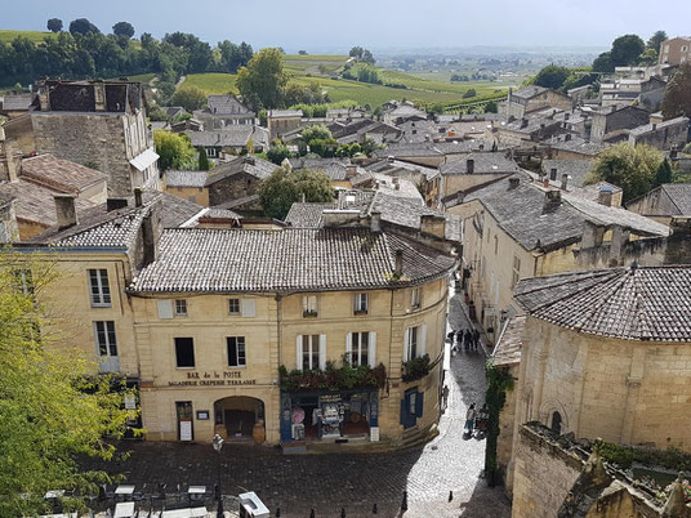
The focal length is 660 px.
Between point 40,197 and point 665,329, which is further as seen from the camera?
point 40,197

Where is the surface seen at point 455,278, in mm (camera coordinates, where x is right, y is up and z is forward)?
(9556, -1733, 56983)

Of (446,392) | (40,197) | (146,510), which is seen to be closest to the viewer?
(146,510)

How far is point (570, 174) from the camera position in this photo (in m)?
71.4

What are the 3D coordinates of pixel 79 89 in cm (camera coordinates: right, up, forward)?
(-2586, 1647, 6341)

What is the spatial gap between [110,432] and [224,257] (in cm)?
954

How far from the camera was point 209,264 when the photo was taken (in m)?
30.7

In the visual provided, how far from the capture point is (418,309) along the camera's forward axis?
103 feet

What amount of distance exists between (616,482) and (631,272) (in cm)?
918

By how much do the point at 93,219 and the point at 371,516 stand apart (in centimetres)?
1991

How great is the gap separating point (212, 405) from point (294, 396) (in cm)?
400

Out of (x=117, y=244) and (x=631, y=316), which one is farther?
(x=117, y=244)

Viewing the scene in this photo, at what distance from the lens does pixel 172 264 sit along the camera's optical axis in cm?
3057

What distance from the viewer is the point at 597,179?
216 ft

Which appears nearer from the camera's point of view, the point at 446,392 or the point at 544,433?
the point at 544,433

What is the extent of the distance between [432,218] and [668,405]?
16138 millimetres

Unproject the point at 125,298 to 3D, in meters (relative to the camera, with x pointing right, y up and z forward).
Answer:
(-9.85, -1.76, 29.28)

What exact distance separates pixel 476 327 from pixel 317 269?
20.6m

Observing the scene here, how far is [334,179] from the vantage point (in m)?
71.2

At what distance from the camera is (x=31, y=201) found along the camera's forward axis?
41.6m

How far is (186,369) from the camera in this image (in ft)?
100

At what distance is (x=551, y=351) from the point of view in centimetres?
2347

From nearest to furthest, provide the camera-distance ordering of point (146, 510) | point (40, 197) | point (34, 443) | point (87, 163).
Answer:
point (34, 443), point (146, 510), point (40, 197), point (87, 163)
